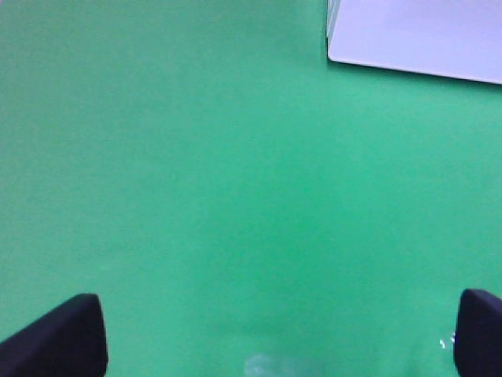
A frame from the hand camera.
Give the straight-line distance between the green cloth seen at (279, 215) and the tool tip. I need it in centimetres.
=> approximately 27.6 cm
